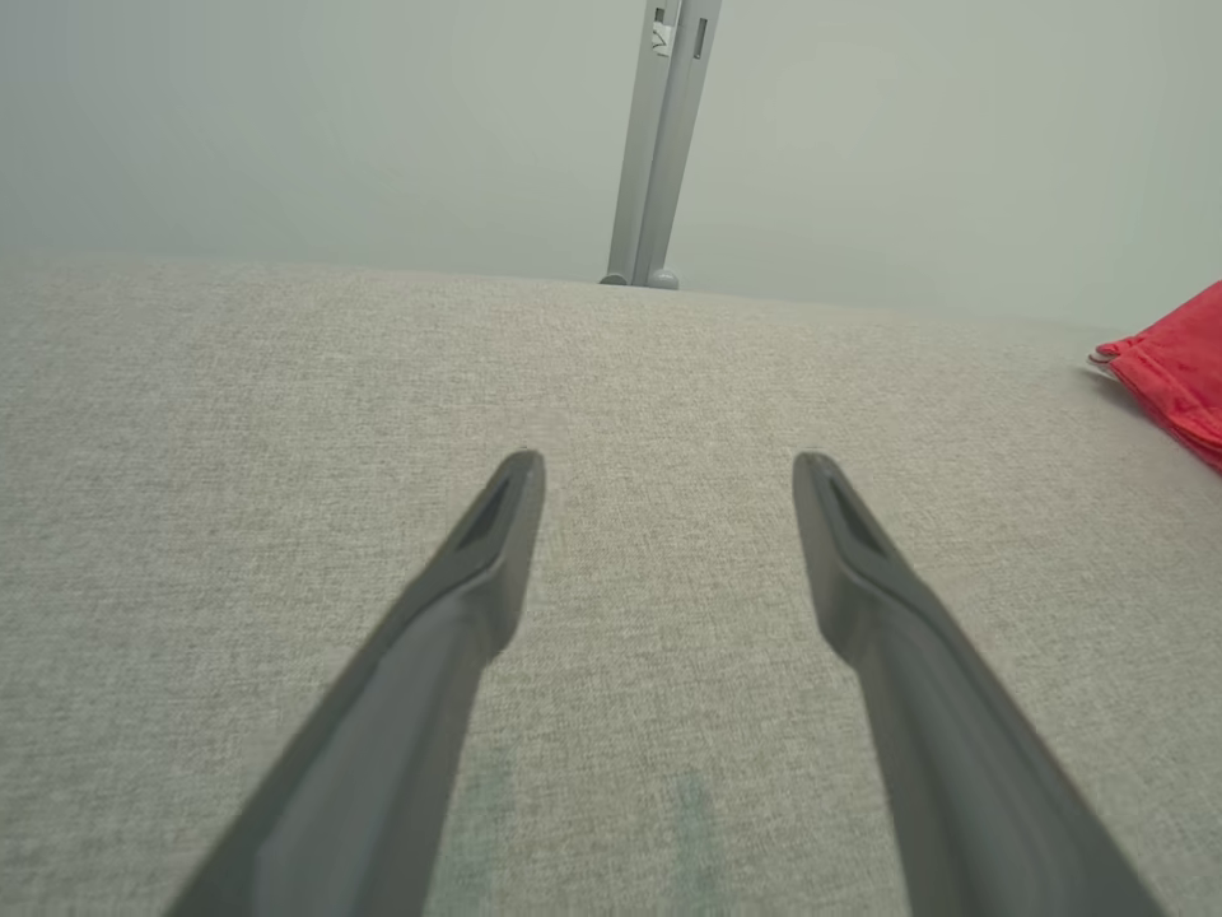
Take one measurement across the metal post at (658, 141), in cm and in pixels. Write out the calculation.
Physical size ≈ 6.9 cm
Opposite edges: (626, 136), (689, 146)
Size in pixels = sqrt((689 - 626)^2 + (146 - 136)^2) = 64 px
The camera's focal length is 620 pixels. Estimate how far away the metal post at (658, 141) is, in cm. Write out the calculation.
Depth = focal length * physical size / size in pixels = 620 * 6.9 / 64 = 66.8 cm
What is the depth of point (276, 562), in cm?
17.3
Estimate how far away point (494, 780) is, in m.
0.141
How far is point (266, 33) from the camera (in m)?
0.504
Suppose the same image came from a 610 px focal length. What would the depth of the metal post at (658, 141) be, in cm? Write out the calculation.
Depth = focal length * physical size / size in pixels = 610 * 6.9 / 64 = 65.8 cm
